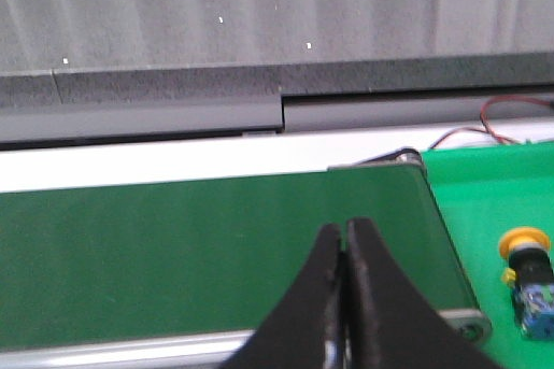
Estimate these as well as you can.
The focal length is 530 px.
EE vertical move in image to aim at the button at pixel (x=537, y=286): down
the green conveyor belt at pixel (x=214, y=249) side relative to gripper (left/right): left
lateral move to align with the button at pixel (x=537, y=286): right by 13.1cm
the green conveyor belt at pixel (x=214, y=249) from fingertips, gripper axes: left by 8.7cm, down by 13.3cm, forward by 19.8cm
